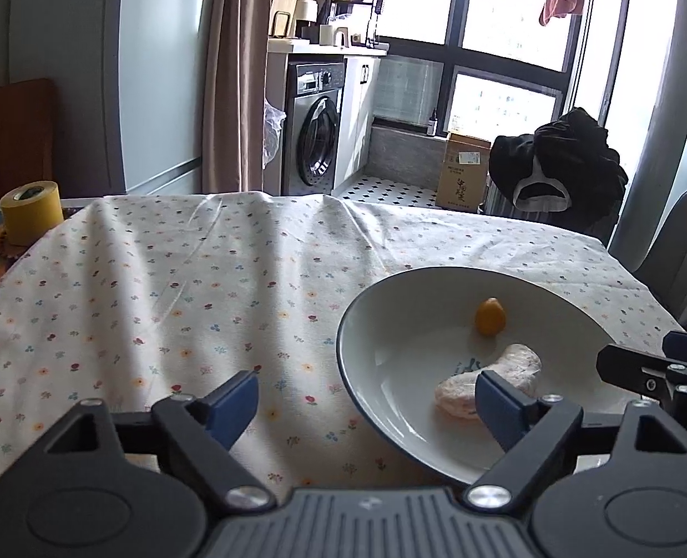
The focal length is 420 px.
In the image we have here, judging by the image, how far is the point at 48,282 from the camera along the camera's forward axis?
1.012 ft

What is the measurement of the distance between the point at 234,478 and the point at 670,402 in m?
0.151

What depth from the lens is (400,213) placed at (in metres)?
0.507

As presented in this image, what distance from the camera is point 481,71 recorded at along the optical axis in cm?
238.9

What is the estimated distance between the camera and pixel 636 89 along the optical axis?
4.072ft

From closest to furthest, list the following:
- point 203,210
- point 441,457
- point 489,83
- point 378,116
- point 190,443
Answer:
point 190,443, point 441,457, point 203,210, point 489,83, point 378,116

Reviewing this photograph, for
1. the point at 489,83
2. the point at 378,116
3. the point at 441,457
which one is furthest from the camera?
the point at 378,116

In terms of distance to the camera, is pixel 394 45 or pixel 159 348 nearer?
pixel 159 348

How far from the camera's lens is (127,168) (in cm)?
86.5

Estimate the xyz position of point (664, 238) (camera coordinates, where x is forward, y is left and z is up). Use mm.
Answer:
(981, -982, 126)

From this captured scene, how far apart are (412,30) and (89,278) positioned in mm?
2803

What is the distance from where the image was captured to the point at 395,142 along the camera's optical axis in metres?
2.737

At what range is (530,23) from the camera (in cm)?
209.9

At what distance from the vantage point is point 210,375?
253mm

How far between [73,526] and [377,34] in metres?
3.001

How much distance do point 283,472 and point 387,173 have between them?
2.811m

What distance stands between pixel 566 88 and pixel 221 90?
2246 millimetres

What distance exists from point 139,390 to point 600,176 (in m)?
1.244

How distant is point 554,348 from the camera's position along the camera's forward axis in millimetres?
284

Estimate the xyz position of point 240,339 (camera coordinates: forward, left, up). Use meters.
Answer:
(0.289, 0.074, -0.044)

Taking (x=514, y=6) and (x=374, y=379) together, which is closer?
(x=374, y=379)

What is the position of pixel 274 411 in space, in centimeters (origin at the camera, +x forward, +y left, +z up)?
(23.4, 4.1, -7.9)
